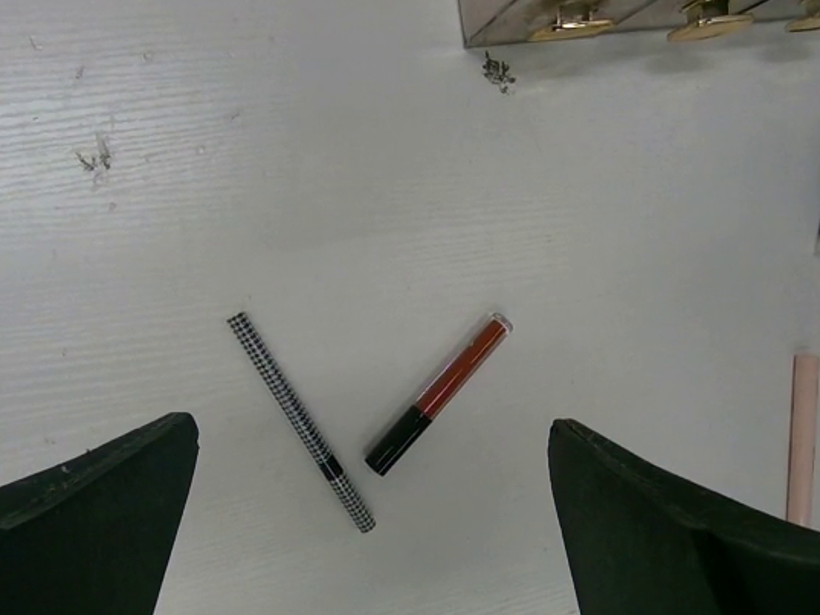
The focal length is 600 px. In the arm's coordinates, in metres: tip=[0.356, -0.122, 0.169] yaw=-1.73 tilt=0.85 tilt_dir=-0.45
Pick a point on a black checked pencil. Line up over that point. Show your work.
Black checked pencil: at (301, 420)
Where the gripper would land: (285, 371)
Error right in the image ≈ 0.007 m
Error up in the image ≈ -0.023 m
Image right, in the arm's axes = (cos(yaw), sin(yaw)) = (cos(-1.73), sin(-1.73)) = (-0.159, -0.987)
Image up, in the arm's axes = (-sin(yaw), cos(yaw)) = (0.987, -0.159)
Move = error right · image right + error up · image up = 0.007 · (-0.159, -0.987) + (-0.023) · (0.987, -0.159) = (-0.024, -0.003) m
New position = tip + move = (0.356, -0.122) + (-0.024, -0.003) = (0.332, -0.125) m
Distance to move = √((-0.024)² + (-0.003)²) = 0.024 m
Already lined up (within 0.02 m)? 0.024 ≥ 0.02, so no
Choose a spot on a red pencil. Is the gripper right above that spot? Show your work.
Red pencil: at (440, 392)
Where the gripper would land: (285, 371)
Error right in the image ≈ 0.077 m
Error up in the image ≈ -0.012 m
Image right, in the arm's axes = (cos(yaw), sin(yaw)) = (cos(-1.73), sin(-1.73)) = (-0.159, -0.987)
Image up, in the arm's axes = (-sin(yaw), cos(yaw)) = (0.987, -0.159)
Move = error right · image right + error up · image up = 0.077 · (-0.159, -0.987) + (-0.012) · (0.987, -0.159) = (-0.024, -0.074) m
New position = tip + move = (0.356, -0.122) + (-0.024, -0.074) = (0.332, -0.196) m
Distance to move = √((-0.024)² + (-0.074)²) = 0.078 m
Lined up (within 0.02 m)? 0.078 ≥ 0.02, so no
